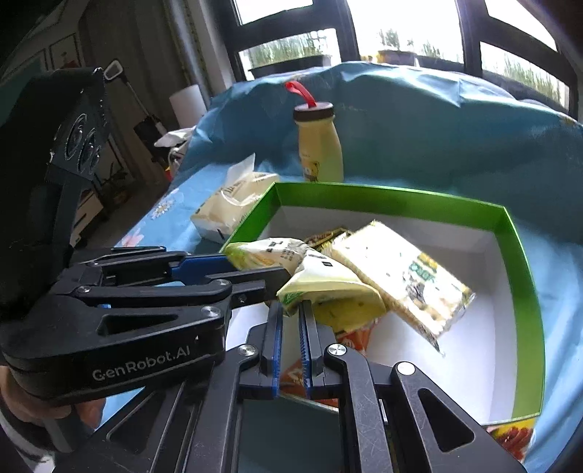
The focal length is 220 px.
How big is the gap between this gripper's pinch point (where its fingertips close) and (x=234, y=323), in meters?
0.111

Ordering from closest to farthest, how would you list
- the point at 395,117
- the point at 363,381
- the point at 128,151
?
1. the point at 363,381
2. the point at 395,117
3. the point at 128,151

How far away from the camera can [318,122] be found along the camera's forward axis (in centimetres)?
27.5

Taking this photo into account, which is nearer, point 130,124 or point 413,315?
point 413,315

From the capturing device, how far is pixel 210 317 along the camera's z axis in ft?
0.225

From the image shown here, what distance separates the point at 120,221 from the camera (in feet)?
4.871

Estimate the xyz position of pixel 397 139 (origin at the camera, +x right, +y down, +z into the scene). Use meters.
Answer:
(0.185, -0.188, 0.322)

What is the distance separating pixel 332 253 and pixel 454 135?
0.318 meters

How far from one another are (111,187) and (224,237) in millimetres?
2244

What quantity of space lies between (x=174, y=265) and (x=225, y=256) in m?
0.033

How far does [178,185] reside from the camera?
55.4 centimetres

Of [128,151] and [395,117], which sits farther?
[128,151]

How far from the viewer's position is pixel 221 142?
1.883 ft

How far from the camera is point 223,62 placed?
0.898m

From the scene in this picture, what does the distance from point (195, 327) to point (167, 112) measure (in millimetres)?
1535

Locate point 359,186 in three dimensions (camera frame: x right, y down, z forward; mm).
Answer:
(71, -64, 215)

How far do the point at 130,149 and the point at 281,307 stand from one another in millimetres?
2417

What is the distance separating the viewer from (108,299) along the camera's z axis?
0.200 feet

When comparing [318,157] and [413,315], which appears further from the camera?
[318,157]

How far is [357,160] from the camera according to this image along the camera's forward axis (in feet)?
1.216

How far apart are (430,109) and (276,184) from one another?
0.970 feet

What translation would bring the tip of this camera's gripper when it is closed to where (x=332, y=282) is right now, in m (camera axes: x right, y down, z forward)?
(0.022, -0.018, -0.012)

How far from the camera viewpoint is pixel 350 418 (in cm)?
4.8

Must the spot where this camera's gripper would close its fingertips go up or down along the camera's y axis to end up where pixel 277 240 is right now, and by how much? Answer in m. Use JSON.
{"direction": "up", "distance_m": 0.042}

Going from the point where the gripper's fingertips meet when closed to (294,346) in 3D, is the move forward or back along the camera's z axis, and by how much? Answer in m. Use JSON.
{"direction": "forward", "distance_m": 0.059}

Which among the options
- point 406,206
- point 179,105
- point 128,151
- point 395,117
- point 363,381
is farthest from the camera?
point 128,151

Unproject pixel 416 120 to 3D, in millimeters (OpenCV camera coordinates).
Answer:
(214, -216, 290)
